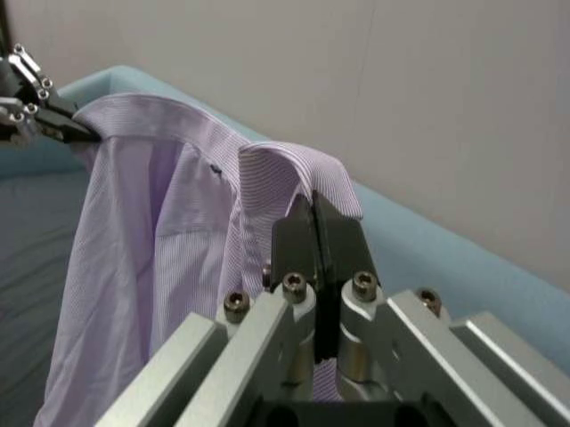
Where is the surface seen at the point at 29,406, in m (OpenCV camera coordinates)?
(-0.454, 0.259, 0.516)

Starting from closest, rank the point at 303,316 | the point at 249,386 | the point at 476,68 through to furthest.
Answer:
1. the point at 249,386
2. the point at 303,316
3. the point at 476,68

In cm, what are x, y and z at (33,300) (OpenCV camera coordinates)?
(-59.8, 15.3, 68.8)

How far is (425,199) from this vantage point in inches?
23.46

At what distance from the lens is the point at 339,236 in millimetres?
113

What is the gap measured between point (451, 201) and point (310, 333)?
574 millimetres

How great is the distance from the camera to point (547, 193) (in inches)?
18.75

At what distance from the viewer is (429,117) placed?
1.837ft

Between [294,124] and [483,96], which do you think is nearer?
[483,96]

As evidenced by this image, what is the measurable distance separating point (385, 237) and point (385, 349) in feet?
1.794

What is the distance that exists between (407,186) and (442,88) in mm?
155

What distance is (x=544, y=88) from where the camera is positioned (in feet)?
1.474

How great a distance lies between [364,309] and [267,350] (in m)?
0.034

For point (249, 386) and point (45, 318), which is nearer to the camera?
point (249, 386)

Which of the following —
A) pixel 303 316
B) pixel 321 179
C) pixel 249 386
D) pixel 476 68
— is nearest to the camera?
pixel 249 386

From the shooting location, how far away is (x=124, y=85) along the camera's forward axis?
3.640 feet

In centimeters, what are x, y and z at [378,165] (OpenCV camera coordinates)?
(21.4, -8.4, 64.2)

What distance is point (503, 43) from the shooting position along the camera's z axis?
0.468 m

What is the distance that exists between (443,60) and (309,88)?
0.288 meters

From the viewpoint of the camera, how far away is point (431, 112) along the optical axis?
1.825 feet

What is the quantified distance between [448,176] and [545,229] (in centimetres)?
16.3

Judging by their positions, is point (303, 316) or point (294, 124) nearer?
point (303, 316)

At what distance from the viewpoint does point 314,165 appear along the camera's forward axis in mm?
149
